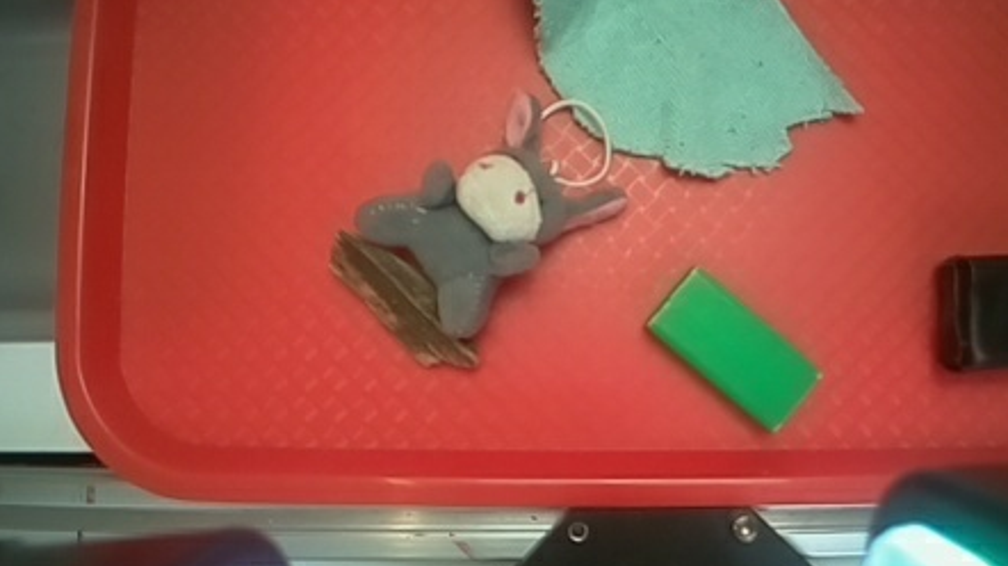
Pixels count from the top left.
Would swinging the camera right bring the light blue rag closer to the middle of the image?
yes
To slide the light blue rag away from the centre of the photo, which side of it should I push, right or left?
left
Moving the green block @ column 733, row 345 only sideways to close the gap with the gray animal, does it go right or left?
left
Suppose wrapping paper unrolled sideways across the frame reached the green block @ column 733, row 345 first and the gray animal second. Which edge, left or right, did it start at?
right
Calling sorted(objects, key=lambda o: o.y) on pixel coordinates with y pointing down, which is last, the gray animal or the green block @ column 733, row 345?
the green block
